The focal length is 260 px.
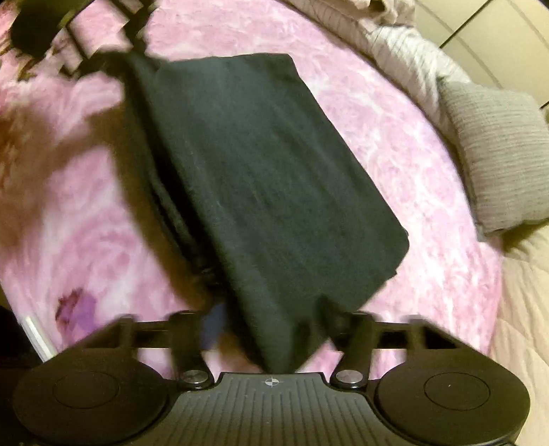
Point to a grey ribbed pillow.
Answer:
[501, 152]

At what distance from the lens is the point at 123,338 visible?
0.07 m

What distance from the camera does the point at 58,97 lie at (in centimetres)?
20.0

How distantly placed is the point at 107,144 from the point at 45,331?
0.17 meters

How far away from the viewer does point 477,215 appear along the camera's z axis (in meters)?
0.46

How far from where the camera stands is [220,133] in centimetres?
20.4

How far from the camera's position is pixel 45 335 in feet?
0.40

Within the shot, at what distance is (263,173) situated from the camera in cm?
21.4

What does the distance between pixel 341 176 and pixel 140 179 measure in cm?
18.8

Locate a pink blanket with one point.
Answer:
[360, 110]

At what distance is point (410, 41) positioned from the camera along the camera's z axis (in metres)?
0.53

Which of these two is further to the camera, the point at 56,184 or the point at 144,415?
the point at 56,184

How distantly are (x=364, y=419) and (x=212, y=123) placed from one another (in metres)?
0.21

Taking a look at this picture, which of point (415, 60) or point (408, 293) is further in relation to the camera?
point (415, 60)

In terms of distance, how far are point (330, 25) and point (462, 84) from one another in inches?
14.93

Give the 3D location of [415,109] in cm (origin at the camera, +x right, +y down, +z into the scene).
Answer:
(36.4, -29.1, 56.7)

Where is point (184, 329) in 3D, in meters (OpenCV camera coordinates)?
(-0.029, 0.035, 0.078)

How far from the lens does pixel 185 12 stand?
15.90 inches

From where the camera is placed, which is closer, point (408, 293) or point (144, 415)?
point (144, 415)
